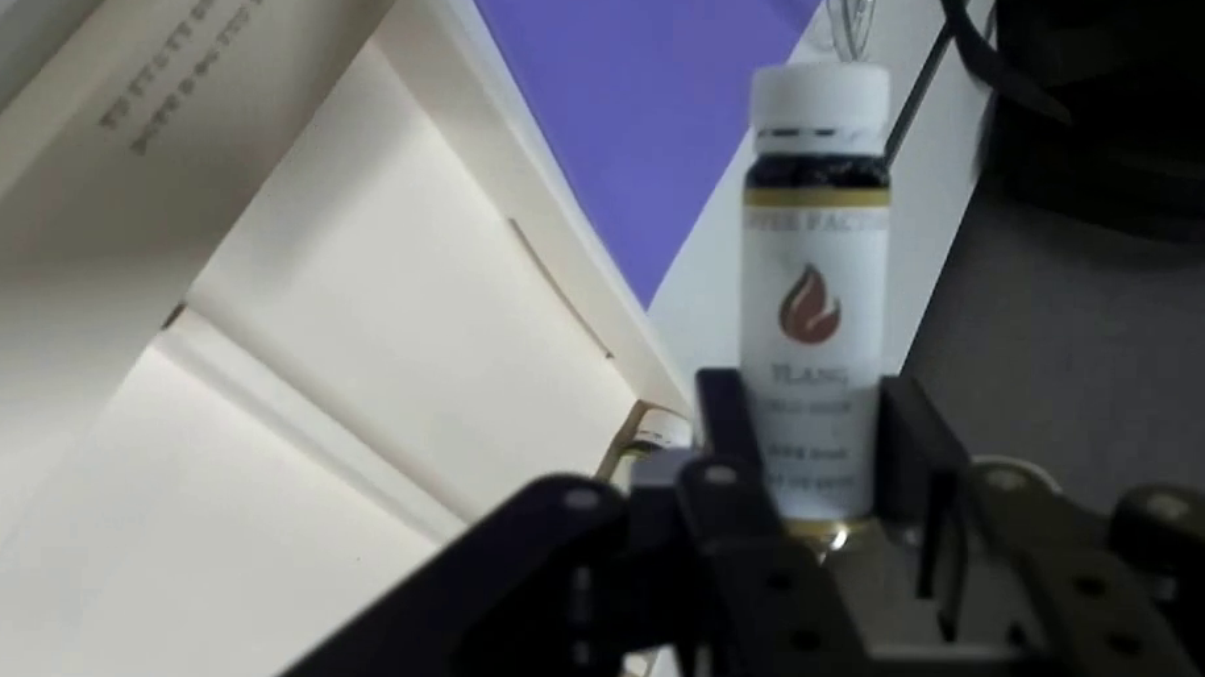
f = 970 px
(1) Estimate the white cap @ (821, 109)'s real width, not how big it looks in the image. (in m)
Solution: Around 0.014 meters across.
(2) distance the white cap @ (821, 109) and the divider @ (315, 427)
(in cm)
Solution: My estimate is 15.2 centimeters.
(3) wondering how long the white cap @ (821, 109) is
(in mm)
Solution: About 22 millimeters, I think.
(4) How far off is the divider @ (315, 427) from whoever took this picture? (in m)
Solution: Roughly 0.240 meters.
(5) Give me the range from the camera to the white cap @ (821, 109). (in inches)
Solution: About 5.9 inches from the camera.
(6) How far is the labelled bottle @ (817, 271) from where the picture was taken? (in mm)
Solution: 154 millimeters, roughly.
